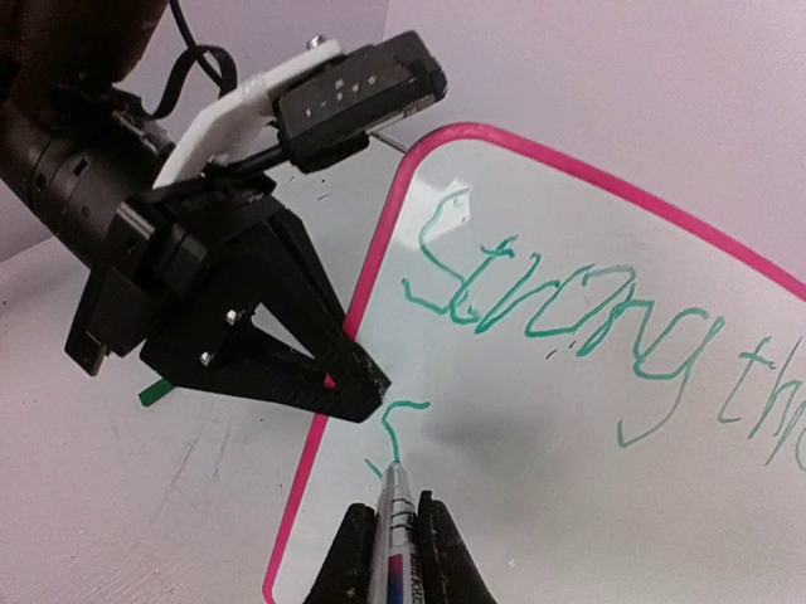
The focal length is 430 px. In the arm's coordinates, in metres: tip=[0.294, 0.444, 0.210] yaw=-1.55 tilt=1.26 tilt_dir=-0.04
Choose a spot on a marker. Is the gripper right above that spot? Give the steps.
Marker: at (396, 579)
Spot straight below the gripper: (403, 520)
Error right in the image ≈ -0.005 m
Error up in the image ≈ -0.018 m
Image right, in the arm's axes = (cos(yaw), sin(yaw)) = (cos(-1.55), sin(-1.55)) = (0.021, -1.000)
Image up, in the arm's axes = (-sin(yaw), cos(yaw)) = (1.000, 0.021)
Move = error right × image right + error up × image up = -0.005 × (0.021, -1.000) + (-0.018) × (1.000, 0.021) = (-0.018, 0.005) m
Goal = tip + move = (0.294, 0.444) + (-0.018, 0.005) = (0.276, 0.449) m
Length of the move = √((-0.018)² + 0.005²) = 0.019 m
Lined up (within 0.02 m)? 0.019 < 0.02, so yes
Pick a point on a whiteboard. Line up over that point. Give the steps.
Whiteboard: at (602, 352)
Spot straight below the gripper: (403, 520)
Error right in the image ≈ 0.073 m
Error up in the image ≈ 0.057 m
Image right, in the arm's axes = (cos(yaw), sin(yaw)) = (cos(-1.55), sin(-1.55)) = (0.021, -1.000)
Image up, in the arm's axes = (-sin(yaw), cos(yaw)) = (1.000, 0.021)
Move = error right × image right + error up × image up = 0.073 × (0.021, -1.000) + 0.057 × (1.000, 0.021) = (0.059, -0.072) m
Goal = tip + move = (0.294, 0.444) + (0.059, -0.072) = (0.353, 0.372) m
Length of the move = √(0.059² + (-0.072)²) = 0.093 m
Already lined up (within 0.02 m)? 0.093 ≥ 0.02, so no
